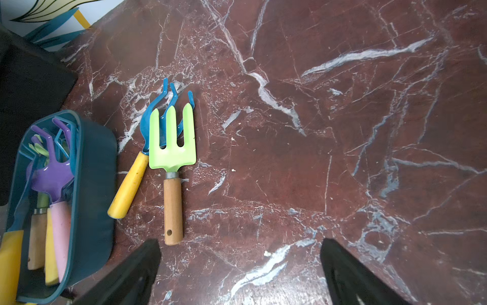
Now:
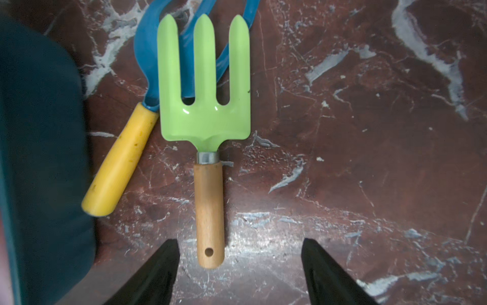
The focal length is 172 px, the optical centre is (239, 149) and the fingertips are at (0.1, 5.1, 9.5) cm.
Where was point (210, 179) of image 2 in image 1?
[171, 187]
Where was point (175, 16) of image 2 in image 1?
[159, 108]
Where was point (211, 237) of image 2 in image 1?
[171, 222]
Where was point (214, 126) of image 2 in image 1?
[176, 158]
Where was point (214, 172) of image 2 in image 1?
[173, 183]
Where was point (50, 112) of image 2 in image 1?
[99, 161]
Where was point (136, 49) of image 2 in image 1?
[140, 125]
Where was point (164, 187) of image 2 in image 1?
[153, 199]
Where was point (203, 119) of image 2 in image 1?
[170, 155]
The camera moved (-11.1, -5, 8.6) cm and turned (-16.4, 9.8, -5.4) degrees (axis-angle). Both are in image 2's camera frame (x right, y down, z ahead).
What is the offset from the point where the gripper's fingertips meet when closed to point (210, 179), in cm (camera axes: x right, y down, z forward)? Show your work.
In image 1: (171, 187)
Lens distortion: small
Without the rotation = (171, 187) rotated by (16.4, -9.8, 5.4) degrees = (134, 130)
Disparity in x = 134 - 210 = -76 px
Pixels from centre = 134 - 239 = -105 px
Depth = (focal length * move right - pixels from centre * move ahead) / disparity = (172 * (-11.1) - (-105) * 8.6) / (-76) = (-1909.2 - (-903)) / (-76) = -1006.2 / (-76) = 13.2 cm
Right of the camera ≈ -2.2 cm
Down from the camera ≈ 2.1 cm
From the fingertips = (right, down, depth) - fingertips = (-2.2, 2.1, 13.2) - (0.1, 5.1, 9.5) = (-2.3, -3.0, 3.7) cm
Would closing now pinch that exact spot? no
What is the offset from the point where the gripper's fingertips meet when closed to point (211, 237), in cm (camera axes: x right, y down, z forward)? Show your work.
In image 1: (171, 222)
Lens distortion: small
Without the rotation = (171, 222) rotated by (16.4, -9.8, 5.4) degrees = (136, 165)
Disparity in x = 136 - 211 = -75 px
Pixels from centre = 136 - 239 = -103 px
Depth = (focal length * move right - pixels from centre * move ahead) / disparity = (172 * (-11.1) - (-103) * 8.6) / (-75) = (-1909.2 - (-885.8)) / (-75) = -1023.4 / (-75) = 13.6 cm
Right of the camera ≈ -2.2 cm
Down from the camera ≈ 6.5 cm
From the fingertips = (right, down, depth) - fingertips = (-2.2, 6.5, 13.6) - (0.1, 5.1, 9.5) = (-2.3, 1.4, 4.1) cm
Would closing now pinch that exact spot? no
